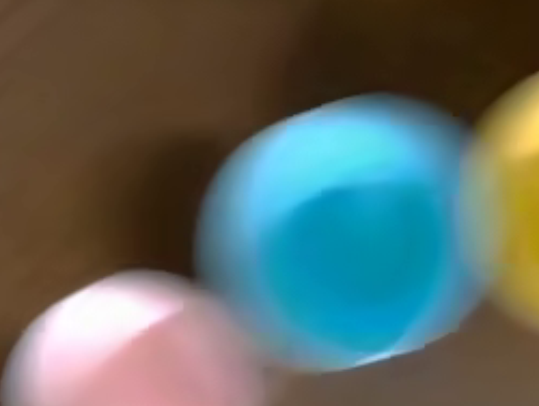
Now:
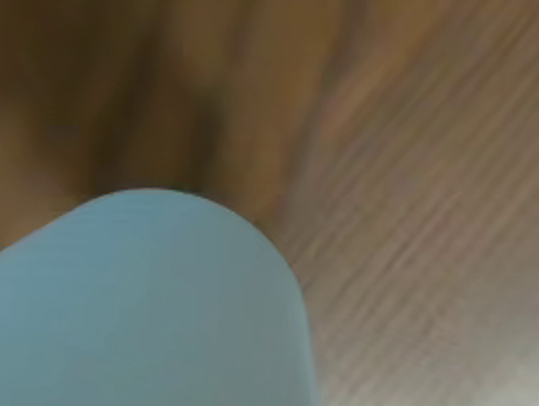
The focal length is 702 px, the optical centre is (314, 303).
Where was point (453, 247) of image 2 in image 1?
out of view
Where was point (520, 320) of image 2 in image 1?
out of view
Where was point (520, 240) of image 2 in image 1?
out of view
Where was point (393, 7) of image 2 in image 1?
out of view
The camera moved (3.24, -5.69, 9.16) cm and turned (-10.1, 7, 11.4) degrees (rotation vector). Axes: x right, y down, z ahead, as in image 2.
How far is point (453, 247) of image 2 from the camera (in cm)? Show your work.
Match in image 1: out of view, so can't triangulate
Estimated depth ≈ 18.2 cm
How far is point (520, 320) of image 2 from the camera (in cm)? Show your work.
Match in image 1: out of view, so can't triangulate
Estimated depth ≈ 18.7 cm
